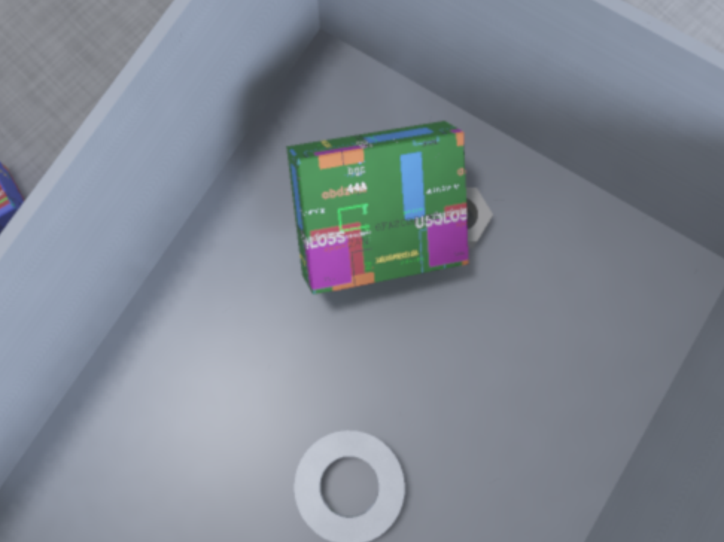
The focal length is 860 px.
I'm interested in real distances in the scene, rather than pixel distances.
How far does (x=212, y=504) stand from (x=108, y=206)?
0.182 metres

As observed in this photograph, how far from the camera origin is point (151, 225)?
1.519ft

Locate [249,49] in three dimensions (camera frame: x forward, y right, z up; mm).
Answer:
(450, -60, 117)

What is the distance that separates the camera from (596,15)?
367 mm

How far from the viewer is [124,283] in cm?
47.5

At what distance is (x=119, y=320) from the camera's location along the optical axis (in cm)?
49.8

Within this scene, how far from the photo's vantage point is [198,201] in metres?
0.512

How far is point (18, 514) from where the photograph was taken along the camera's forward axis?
1.557ft

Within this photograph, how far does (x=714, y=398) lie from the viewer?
16.30 inches

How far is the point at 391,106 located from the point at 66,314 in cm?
23.1

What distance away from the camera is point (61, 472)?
47.9 cm

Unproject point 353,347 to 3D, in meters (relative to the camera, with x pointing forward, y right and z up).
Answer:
(0.495, -0.005, -0.044)

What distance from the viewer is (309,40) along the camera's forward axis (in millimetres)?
532

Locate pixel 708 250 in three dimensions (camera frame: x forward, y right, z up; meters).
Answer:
(0.509, 0.202, 0.012)

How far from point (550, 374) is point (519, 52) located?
18.2cm
